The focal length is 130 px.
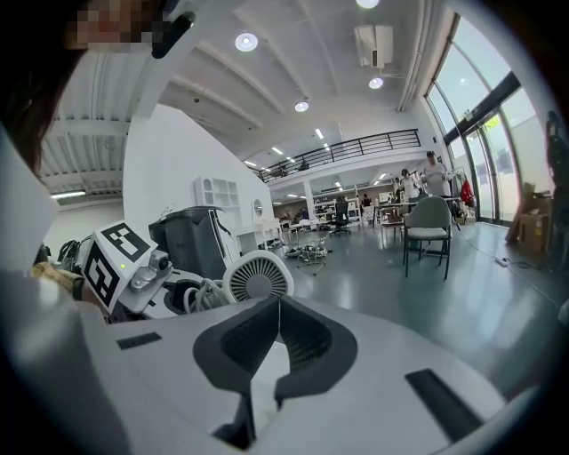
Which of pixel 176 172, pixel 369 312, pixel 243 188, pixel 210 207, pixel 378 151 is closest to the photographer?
pixel 369 312

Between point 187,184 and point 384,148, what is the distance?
6.631 metres

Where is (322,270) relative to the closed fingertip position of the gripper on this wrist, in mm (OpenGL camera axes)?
(548, -510, -1618)

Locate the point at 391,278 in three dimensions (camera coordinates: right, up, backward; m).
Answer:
(1.146, -0.520, -1.125)

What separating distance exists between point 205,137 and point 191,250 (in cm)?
290.8

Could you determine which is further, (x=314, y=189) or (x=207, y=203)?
(x=314, y=189)

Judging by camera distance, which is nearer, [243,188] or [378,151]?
[243,188]

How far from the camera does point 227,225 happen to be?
5.134 feet

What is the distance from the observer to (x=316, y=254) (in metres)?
2.184

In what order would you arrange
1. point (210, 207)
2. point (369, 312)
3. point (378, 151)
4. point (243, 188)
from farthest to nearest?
point (378, 151) → point (243, 188) → point (210, 207) → point (369, 312)

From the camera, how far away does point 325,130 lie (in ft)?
20.107

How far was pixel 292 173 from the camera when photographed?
19.499 feet

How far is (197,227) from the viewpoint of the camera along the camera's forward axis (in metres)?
1.178

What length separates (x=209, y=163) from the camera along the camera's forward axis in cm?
264.4

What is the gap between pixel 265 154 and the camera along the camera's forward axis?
791.6 centimetres

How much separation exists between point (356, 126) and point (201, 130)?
6.154m

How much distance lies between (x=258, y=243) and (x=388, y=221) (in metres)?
2.964

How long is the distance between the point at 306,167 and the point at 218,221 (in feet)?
19.015

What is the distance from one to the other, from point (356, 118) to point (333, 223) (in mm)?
5252

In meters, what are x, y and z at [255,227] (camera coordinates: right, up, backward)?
(-0.664, 0.050, -3.284)

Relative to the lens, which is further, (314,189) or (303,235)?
(314,189)

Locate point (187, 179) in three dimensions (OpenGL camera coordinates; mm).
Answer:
(-1848, 957, -2195)

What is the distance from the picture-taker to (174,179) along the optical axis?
76.97 inches

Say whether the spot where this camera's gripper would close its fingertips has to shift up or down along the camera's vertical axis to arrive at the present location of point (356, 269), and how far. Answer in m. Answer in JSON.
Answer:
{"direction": "down", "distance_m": 0.463}

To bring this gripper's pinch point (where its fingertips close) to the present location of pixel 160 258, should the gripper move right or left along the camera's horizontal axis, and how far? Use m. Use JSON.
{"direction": "left", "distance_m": 0.157}

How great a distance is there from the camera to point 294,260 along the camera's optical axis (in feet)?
7.539

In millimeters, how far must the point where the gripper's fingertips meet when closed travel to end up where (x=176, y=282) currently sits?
158
